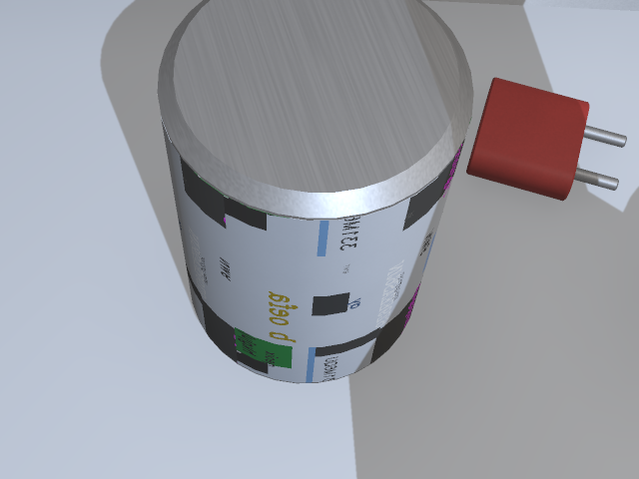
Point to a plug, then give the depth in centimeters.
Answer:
(535, 141), 33.4 centimeters

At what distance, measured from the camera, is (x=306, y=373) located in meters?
0.29

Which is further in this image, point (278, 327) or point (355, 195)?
point (278, 327)

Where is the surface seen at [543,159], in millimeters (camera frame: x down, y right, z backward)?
(-27, 77, -330)

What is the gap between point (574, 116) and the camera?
339 mm

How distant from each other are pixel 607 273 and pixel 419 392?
79mm

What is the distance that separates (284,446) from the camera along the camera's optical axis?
0.29 meters

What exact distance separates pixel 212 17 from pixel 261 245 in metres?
0.06

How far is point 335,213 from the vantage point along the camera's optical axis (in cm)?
20.8

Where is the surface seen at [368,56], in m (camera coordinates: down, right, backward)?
(-0.043, 0.012, -0.225)

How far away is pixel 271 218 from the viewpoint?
211 millimetres

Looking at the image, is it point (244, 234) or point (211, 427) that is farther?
point (211, 427)

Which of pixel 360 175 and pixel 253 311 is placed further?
pixel 253 311

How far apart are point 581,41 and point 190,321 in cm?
18.8

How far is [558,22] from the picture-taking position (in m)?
0.38

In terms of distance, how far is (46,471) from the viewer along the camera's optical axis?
285 millimetres

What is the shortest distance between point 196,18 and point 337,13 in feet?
0.11

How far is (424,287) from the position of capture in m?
0.32
